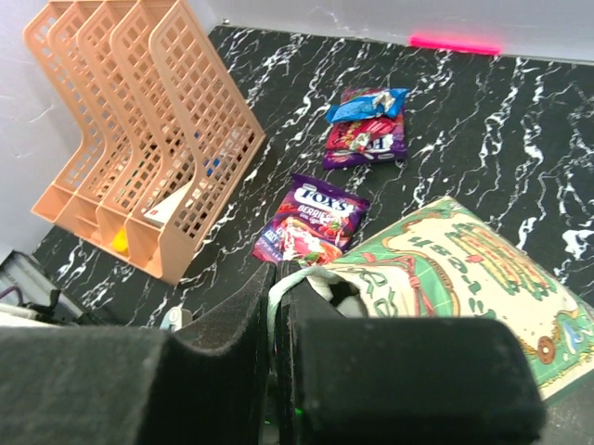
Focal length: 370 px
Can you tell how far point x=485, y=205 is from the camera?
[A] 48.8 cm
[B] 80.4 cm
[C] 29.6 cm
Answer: [A]
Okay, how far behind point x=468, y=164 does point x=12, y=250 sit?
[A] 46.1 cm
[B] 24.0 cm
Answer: [B]
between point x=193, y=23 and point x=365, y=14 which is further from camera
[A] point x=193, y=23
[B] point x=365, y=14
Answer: [B]
